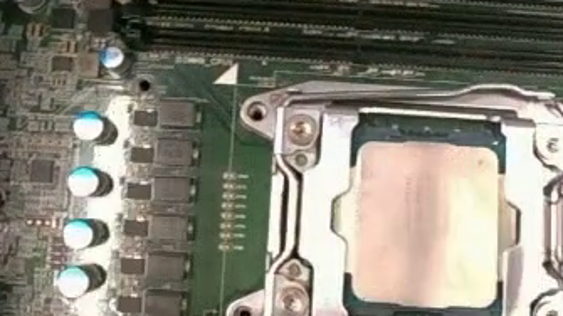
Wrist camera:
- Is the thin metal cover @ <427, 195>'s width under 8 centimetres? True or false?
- True
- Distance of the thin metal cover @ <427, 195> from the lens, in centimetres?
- 18 centimetres
